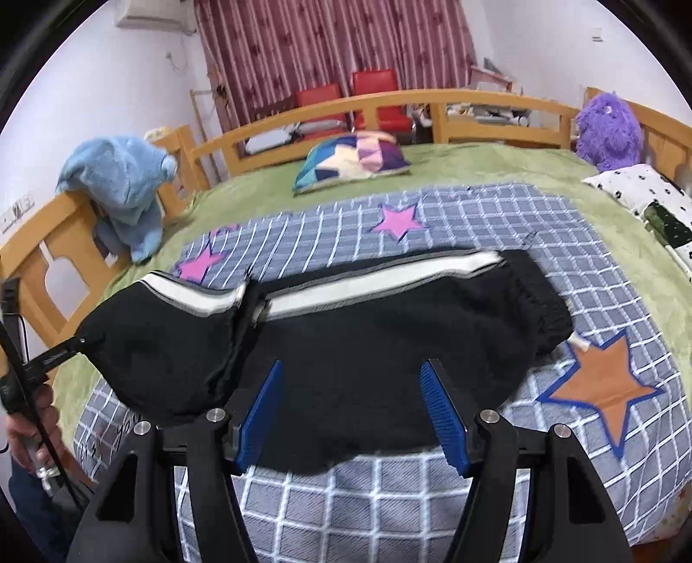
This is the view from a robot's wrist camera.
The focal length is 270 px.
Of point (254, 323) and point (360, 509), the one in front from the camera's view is point (360, 509).
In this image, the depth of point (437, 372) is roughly 9.8 centimeters.
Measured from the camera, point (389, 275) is 35.6 centimeters away.
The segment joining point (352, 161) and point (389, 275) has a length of 54.5 centimeters.
